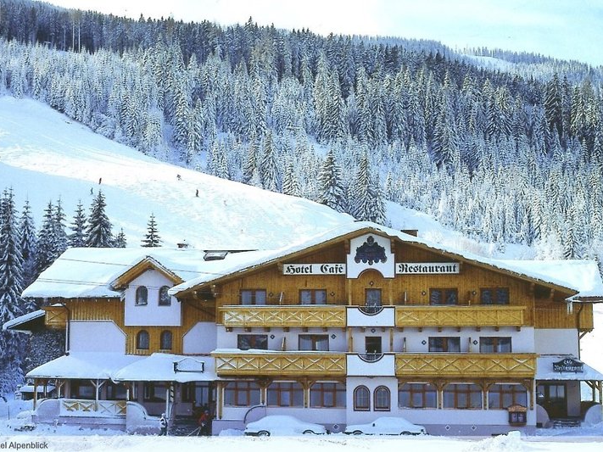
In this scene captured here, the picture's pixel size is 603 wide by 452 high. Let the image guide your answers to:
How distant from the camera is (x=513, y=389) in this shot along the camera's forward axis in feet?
128

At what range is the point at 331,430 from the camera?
39083 millimetres

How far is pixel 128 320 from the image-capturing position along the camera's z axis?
140 ft

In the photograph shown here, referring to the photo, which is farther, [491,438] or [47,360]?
[47,360]

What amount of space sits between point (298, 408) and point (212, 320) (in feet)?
20.7

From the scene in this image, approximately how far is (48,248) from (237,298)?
28546 mm

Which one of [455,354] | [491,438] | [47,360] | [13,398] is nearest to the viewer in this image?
[491,438]

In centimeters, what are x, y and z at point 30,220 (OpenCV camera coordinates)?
(-2075, -45, 6688)

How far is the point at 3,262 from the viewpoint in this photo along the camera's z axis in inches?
2377

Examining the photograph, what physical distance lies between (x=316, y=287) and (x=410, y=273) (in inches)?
172

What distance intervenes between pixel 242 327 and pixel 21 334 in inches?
1029

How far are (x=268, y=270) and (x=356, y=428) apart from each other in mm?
8401

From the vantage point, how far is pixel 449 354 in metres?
38.5

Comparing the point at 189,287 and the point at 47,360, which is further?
the point at 47,360

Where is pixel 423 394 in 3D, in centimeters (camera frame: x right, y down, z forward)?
(551, 761, 3929)

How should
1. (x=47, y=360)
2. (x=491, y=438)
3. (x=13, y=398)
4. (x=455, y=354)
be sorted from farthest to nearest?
(x=13, y=398) → (x=47, y=360) → (x=455, y=354) → (x=491, y=438)

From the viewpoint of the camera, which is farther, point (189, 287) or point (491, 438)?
point (189, 287)

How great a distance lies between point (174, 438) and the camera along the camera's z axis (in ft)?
89.1

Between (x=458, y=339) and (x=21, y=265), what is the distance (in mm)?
34957

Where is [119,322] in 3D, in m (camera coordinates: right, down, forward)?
(-8.97, 4.76, 42.99)

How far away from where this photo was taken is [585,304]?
41.1 meters

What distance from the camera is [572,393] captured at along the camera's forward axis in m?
41.5

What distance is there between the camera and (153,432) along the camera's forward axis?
128ft
